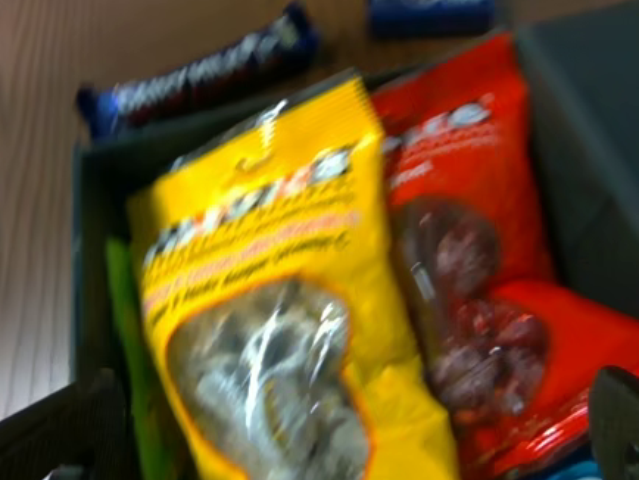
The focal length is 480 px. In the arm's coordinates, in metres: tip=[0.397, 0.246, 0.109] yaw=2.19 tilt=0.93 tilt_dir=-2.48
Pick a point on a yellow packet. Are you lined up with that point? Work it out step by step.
Yellow packet: pixel (312, 418)
Spot straight below the gripper: (358, 432)
Gap right in the image ~ -0.013 m
Gap up in the image ~ 0.003 m
Image right, in the arm's axes = (cos(yaw), sin(yaw)) = (cos(2.19), sin(2.19)) = (-0.580, 0.814)
Image up, in the arm's axes = (-sin(yaw), cos(yaw)) = (-0.814, -0.580)
Move = gap right * image right + gap up * image up = -0.013 * (-0.580, 0.814) + 0.003 * (-0.814, -0.580) = (0.005, -0.012) m
Target = tip + move = (0.397, 0.246) + (0.005, -0.012) = (0.402, 0.234) m
Distance to move = sqrt(0.005**2 + (-0.012)**2) = 0.013 m
Lined up (within 0.02 m)? 0.013 < 0.02, so yes
